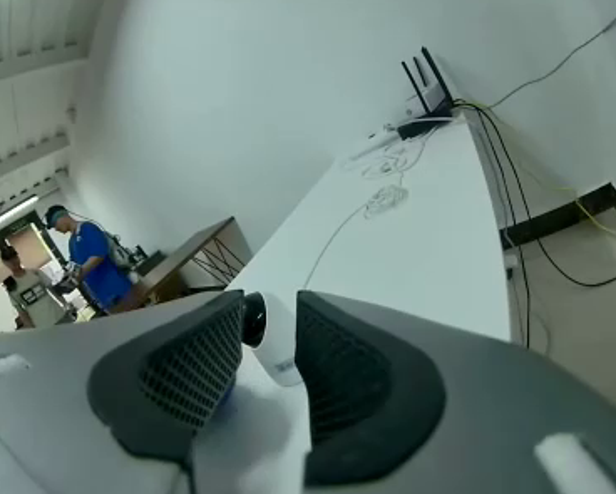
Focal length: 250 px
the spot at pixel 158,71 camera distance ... 44.4 inches
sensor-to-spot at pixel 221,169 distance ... 57.0 inches
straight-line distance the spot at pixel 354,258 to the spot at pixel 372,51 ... 31.7 inches
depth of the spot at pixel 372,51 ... 29.3 inches
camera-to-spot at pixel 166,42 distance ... 38.6 inches
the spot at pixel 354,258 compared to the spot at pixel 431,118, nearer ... the spot at pixel 354,258
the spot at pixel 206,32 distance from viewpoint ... 34.6 inches
